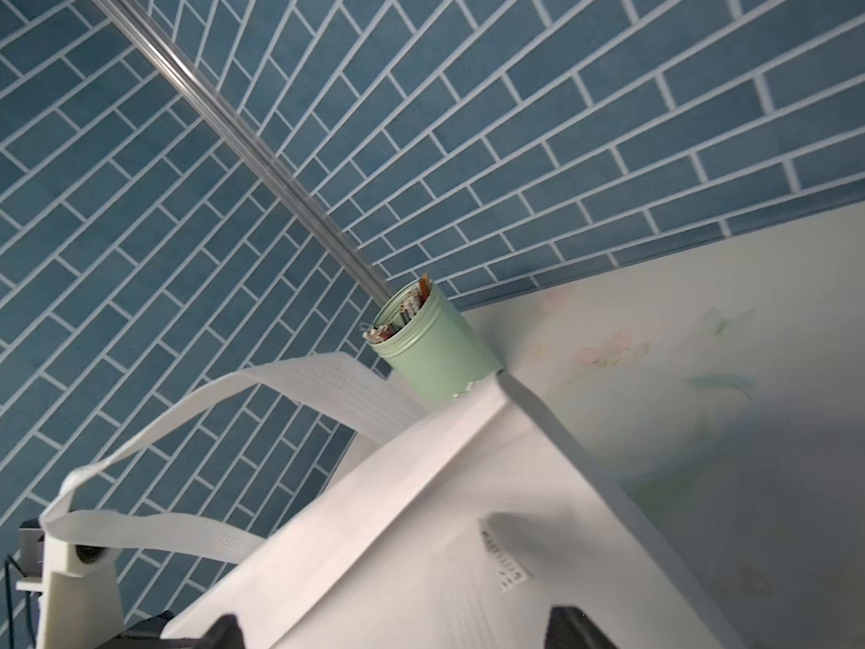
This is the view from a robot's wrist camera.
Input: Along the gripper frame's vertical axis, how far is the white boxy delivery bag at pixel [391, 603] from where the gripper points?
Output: For the arm to point straight at the white boxy delivery bag at pixel [391, 603], its up/down shift in the tool frame is 7.4 centimeters down.
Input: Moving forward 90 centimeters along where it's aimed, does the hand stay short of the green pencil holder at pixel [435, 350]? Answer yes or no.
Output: No.
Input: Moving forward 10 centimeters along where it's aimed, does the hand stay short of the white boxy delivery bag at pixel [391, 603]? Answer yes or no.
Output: No.
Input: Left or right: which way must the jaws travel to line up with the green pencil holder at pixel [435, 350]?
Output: It's right for the green pencil holder at pixel [435, 350].
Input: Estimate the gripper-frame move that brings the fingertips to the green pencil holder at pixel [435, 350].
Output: Measured from the fingertips in gripper coordinates, the green pencil holder at pixel [435, 350] lies 5.4 centimeters right, 11.9 centimeters down and 41.8 centimeters forward.
